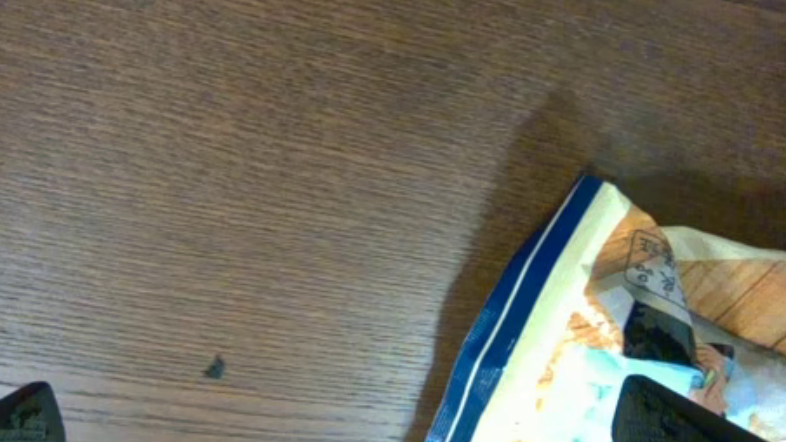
how far is the packet away from the gripper tips
Answer:
About 13.2 cm
